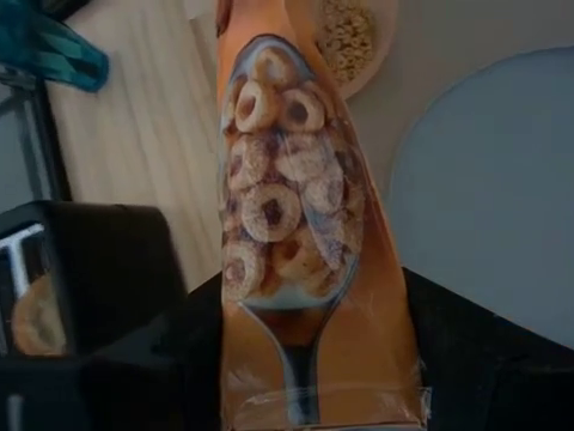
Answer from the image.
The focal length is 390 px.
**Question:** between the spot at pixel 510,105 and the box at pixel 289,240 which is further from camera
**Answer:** the spot at pixel 510,105

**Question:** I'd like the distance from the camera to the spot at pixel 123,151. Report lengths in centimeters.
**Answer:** around 50.7 centimeters

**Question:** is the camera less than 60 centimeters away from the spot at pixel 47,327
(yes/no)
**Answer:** yes

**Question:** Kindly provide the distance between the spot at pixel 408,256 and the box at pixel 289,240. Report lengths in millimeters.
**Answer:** around 314 millimeters

